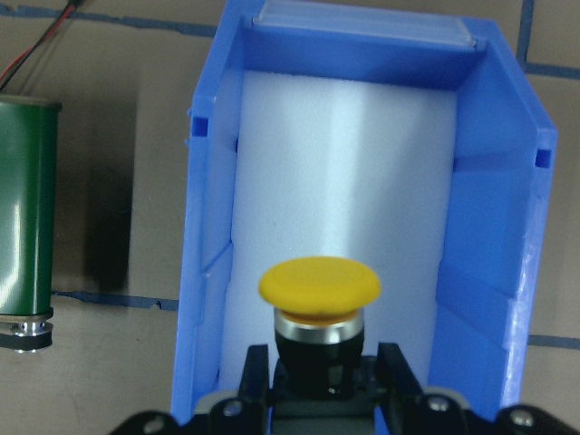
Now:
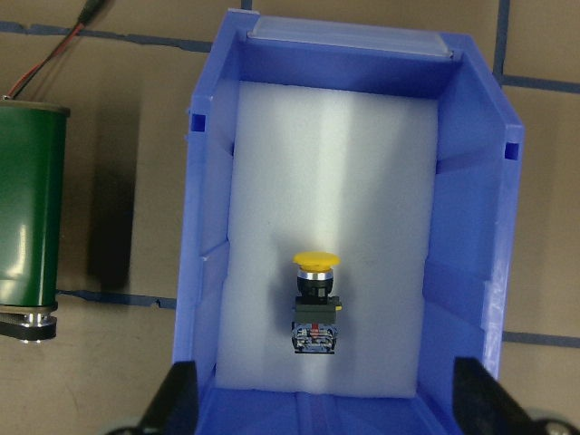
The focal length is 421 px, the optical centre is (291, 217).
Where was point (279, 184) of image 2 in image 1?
[286, 182]
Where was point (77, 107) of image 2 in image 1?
[69, 98]
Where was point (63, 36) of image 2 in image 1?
[53, 19]
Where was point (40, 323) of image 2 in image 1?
[35, 332]
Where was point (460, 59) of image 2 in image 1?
[485, 48]
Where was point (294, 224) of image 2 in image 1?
[301, 225]
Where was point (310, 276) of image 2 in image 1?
hidden
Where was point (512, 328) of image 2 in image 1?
hidden
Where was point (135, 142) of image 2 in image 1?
[132, 135]
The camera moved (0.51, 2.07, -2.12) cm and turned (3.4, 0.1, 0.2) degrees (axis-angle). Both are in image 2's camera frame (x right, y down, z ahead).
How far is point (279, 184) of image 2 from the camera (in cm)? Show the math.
Match in image 1: (286, 182)
Lens distortion: small
Corrected for the turn = (286, 182) rotated by (-3.4, -0.1, -0.2) degrees = (285, 207)
Disparity in y = 207 - 184 = 23 px
Pixels from centre = 207 - 217 = -10 px
Depth = (focal length * move down - pixels from centre * move ahead) / disparity = (421 * 2.07 - (-10) * (-2.12)) / 23 = (871.47 - 21.2) / 23 = 850.27 / 23 = 37.0 cm
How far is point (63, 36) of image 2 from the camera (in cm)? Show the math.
Match in image 1: (53, 19)
Lens distortion: small
Corrected for the turn = (53, 19) rotated by (-3.4, -0.1, -0.2) degrees = (57, 49)
Disparity in y = 49 - 36 = 13 px
Pixels from centre = 49 - 217 = -168 px
Depth = (focal length * move down - pixels from centre * move ahead) / disparity = (421 * 2.07 - (-168) * (-2.12)) / 13 = (871.47 - 356.16) / 13 = 515.31 / 13 = 39.6 cm
